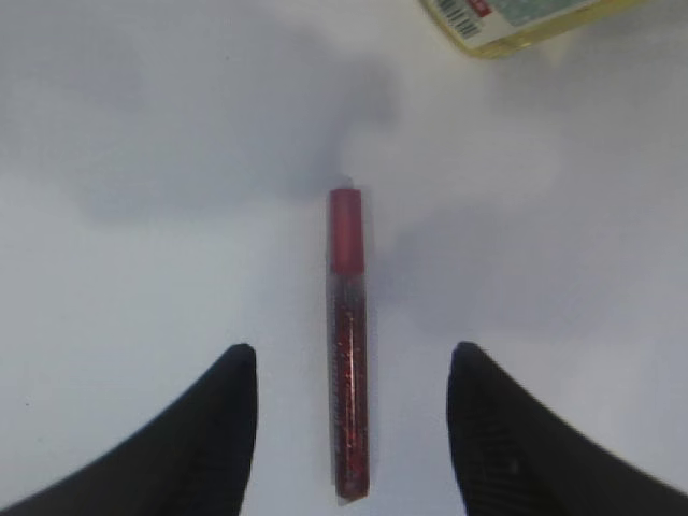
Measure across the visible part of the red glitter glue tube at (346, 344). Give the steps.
True size ≈ 1.4 cm
Opposite edges: (330, 345), (367, 344)
Apparent size = sqrt((367 - 330)^2 + (345 - 344)^2) = 37 px
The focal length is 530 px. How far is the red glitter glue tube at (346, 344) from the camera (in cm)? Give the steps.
Depth = focal length * true size / apparent size = 530 * 1.4 / 37 = 20.1 cm
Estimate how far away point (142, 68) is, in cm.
18.9
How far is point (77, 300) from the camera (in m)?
0.19
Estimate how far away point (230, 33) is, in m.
0.19
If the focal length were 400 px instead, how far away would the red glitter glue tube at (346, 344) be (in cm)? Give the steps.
Depth = focal length * true size / apparent size = 400 * 1.4 / 37 = 15.1 cm
